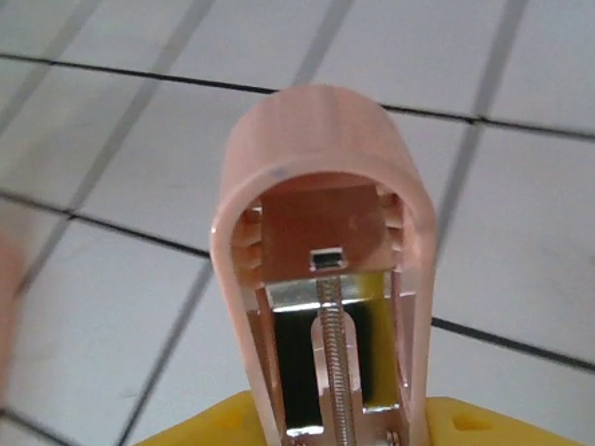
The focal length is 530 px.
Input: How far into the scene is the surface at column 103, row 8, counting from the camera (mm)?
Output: 394 millimetres
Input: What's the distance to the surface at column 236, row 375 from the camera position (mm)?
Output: 225 millimetres
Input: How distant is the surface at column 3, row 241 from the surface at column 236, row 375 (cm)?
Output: 14.7 centimetres
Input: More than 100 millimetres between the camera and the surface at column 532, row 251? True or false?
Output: true
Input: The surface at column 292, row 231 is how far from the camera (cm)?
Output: 6.2 centimetres
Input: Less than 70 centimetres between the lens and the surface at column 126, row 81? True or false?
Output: true
